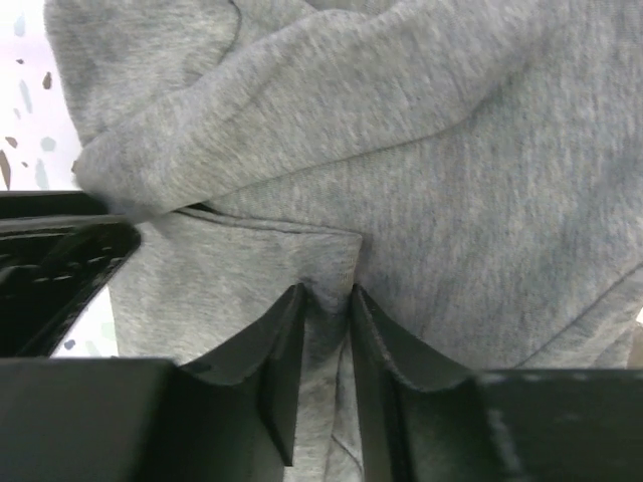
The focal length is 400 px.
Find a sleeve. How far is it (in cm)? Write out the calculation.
Location: (343, 84)
Edges: (302, 19), (342, 159)
Size in the image = √((342 − 302)² + (159 − 19)²) = 146 px
Actual size ≈ 4.1 cm
Distance from the camera = focal length × actual size / size in the image = 400 × 4.1 / 146 = 11.2 cm
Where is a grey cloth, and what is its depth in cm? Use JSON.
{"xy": [436, 155], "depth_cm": 11.9}
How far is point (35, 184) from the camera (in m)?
0.244
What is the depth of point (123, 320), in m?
0.221
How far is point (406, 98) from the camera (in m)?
0.111
